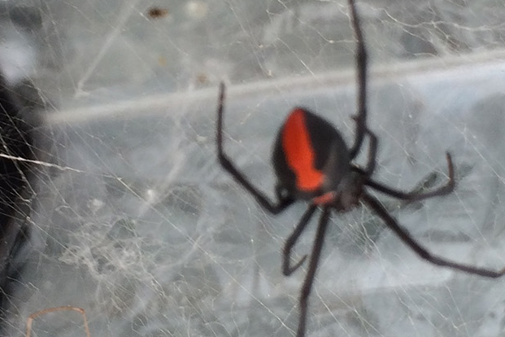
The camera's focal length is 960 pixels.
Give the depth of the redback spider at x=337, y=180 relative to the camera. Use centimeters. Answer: 10.2 cm
